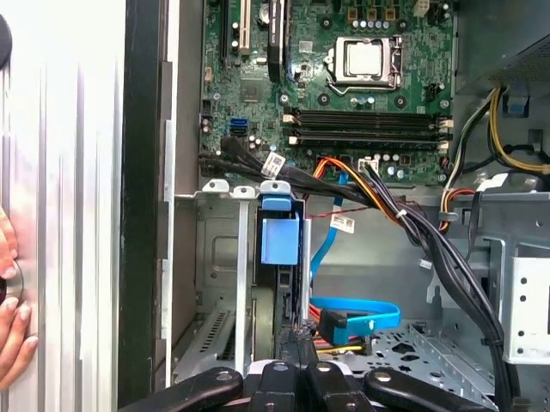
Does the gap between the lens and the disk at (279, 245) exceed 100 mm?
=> Yep.
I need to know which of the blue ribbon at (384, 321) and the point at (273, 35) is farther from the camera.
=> The point at (273, 35).
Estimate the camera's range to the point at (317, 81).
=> 332 mm.
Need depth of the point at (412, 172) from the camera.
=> 333 mm.
